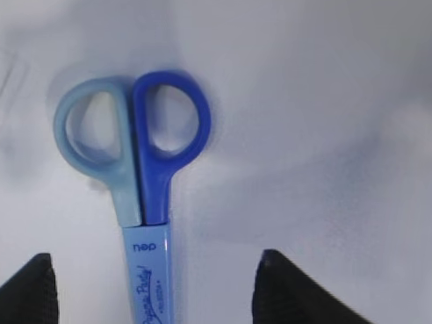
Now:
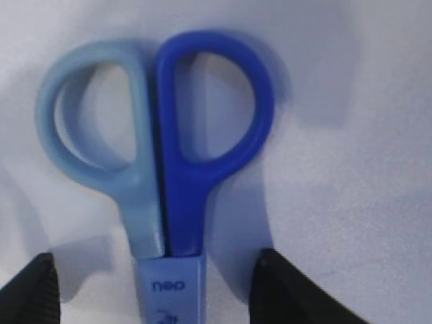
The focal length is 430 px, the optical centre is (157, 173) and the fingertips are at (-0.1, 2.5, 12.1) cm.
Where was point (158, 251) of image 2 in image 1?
[137, 222]
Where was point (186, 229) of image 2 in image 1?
[156, 205]
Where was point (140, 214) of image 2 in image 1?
[123, 195]
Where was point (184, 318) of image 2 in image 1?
[156, 272]
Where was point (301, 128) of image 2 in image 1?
[231, 134]
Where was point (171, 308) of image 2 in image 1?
[147, 264]
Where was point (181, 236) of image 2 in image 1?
[153, 210]
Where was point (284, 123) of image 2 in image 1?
[220, 131]
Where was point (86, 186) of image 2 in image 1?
[87, 175]
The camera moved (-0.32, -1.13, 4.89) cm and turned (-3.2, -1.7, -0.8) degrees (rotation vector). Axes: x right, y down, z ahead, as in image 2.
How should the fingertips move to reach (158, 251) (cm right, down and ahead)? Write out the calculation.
Match in image 1: (137, 222)
Lens distortion: small
Without the rotation = (137, 222) rotated by (3.2, 1.7, 0.8) degrees = (149, 198)
Shift in y = 198 - 251 = -53 px
Pixels from centre = 198 - 173 = 25 px
Depth = (focal length * move down - pixels from centre * move ahead) / shift = (430 * (-1.13) - 25 * 4.89) / (-53) = (-485.9 - 122.25) / (-53) = -608.15 / (-53) = 11.5 cm
Right of the camera = (x - centre x) * depth / focal length = (158 - 157) * 11.5 / 430 = 0.0 cm
Down from the camera = (y - centre y) * depth / focal length = (251 - 173) * 11.5 / 430 = 2.1 cm
From the fingertips = (right, down, depth) - fingertips = (0.0, 2.1, 11.5) - (-0.1, 2.5, 12.1) = (0.1, -0.4, -0.6) cm
If I closed now, would that point be between the fingertips? yes
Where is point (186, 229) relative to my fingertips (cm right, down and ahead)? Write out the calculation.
Match in image 1: (156, 205)
Lens distortion: small
Without the rotation = (156, 205) rotated by (3.2, 1.7, 0.8) degrees = (168, 181)
Shift in y = 181 - 229 = -48 px
Pixels from centre = 181 - 173 = 8 px
Depth = (focal length * move down - pixels from centre * move ahead) / shift = (430 * (-1.13) - 8 * 4.89) / (-48) = (-485.9 - 39.12) / (-48) = -525.02 / (-48) = 10.9 cm
Right of the camera = (x - centre x) * depth / focal length = (186 - 157) * 10.9 / 430 = 0.7 cm
Down from the camera = (y - centre y) * depth / focal length = (229 - 173) * 10.9 / 430 = 1.4 cm
From the fingertips = (right, down, depth) - fingertips = (0.7, 1.4, 10.9) - (-0.1, 2.5, 12.1) = (0.8, -1.1, -1.2) cm
If I closed now, would that point be between the fingertips? maybe
